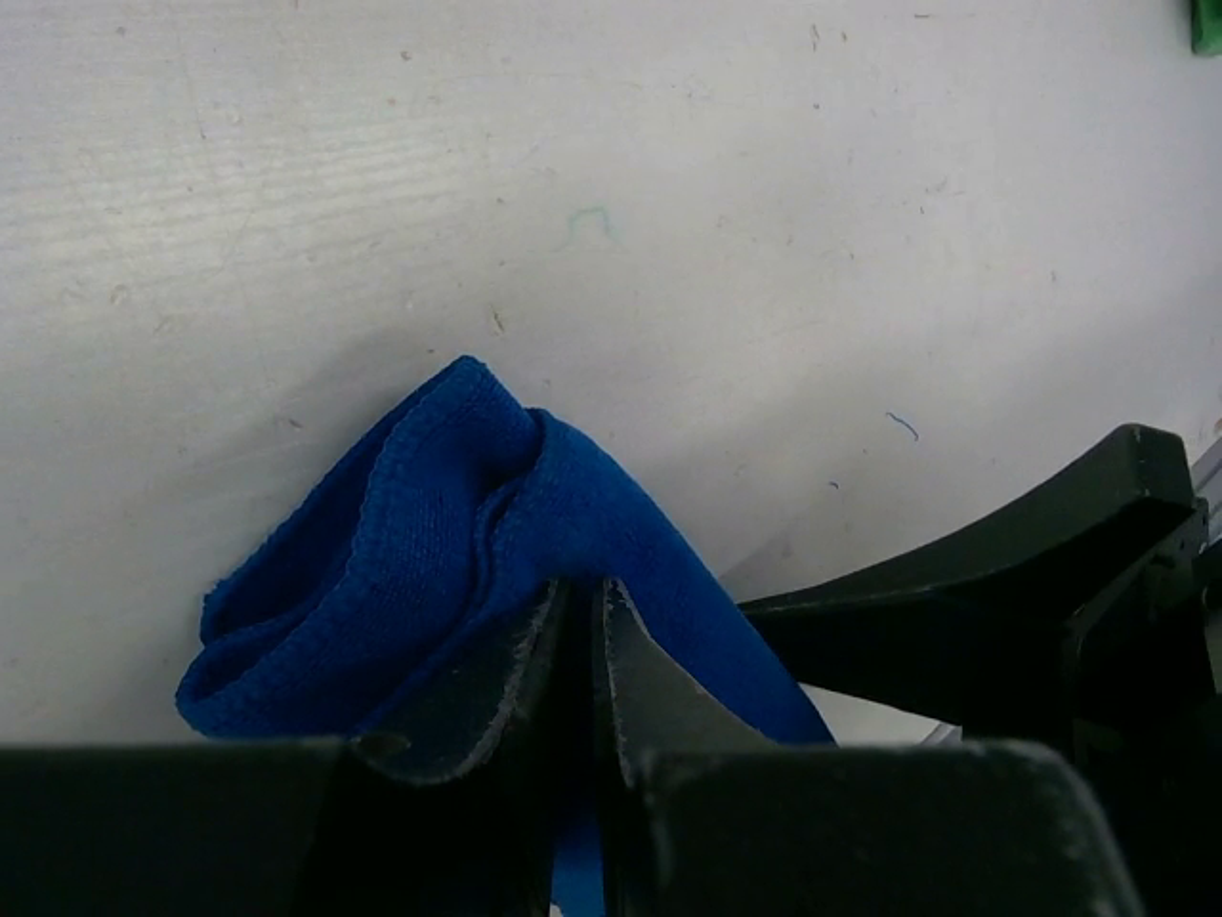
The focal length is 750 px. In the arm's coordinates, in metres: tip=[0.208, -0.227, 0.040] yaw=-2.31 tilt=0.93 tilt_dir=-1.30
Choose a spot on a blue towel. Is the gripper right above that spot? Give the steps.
Blue towel: at (472, 497)
Where the gripper would land: (501, 556)
Offset right in the picture ≈ -0.018 m
Offset up in the picture ≈ 0.019 m
Picture right, in the arm's axes = (cos(yaw), sin(yaw)) = (cos(-2.31), sin(-2.31)) = (-0.674, -0.739)
Picture up, in the arm's axes = (-sin(yaw), cos(yaw)) = (0.739, -0.674)
Move = offset right × picture right + offset up × picture up = -0.018 × (-0.674, -0.739) + 0.019 × (0.739, -0.674) = (0.026, 0.000) m
Goal = tip + move = (0.208, -0.227) + (0.026, 0.000) = (0.234, -0.227) m
Length of the move = √(0.026² + 0.000²) = 0.026 m
Lined up (within 0.02 m)? 0.026 ≥ 0.02, so no
